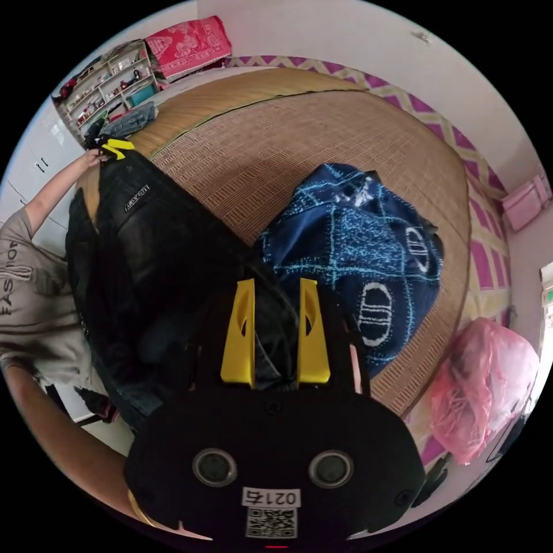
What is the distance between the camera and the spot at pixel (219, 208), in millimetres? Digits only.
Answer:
320
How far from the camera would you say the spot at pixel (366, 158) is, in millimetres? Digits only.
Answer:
372
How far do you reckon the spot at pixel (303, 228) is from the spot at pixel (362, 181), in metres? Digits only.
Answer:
0.179
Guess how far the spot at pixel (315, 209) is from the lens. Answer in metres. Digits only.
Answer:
0.235
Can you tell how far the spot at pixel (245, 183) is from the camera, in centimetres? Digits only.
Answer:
34.2
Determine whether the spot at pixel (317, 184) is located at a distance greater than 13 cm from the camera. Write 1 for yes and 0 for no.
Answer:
1
